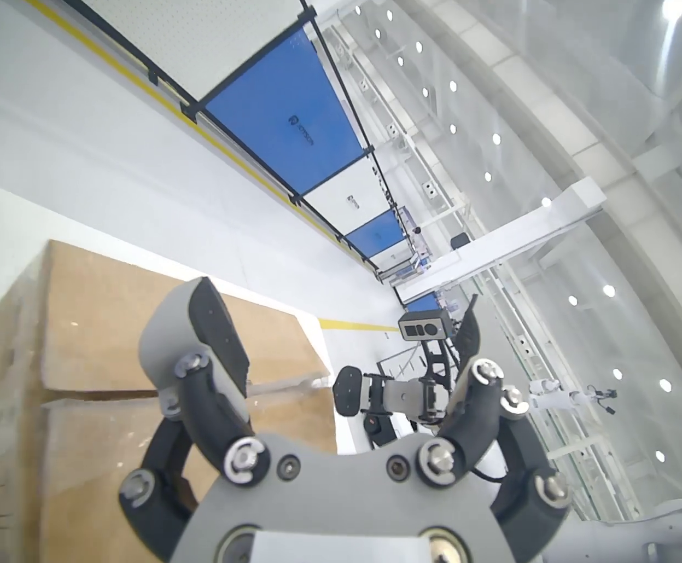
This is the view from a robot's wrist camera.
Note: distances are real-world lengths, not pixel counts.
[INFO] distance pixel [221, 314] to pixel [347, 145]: 2.76 m
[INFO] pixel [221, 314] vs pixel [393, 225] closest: Pixel [221, 314]
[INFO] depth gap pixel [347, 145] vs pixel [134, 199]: 1.37 m
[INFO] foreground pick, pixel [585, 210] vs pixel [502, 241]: Pixel [585, 210]
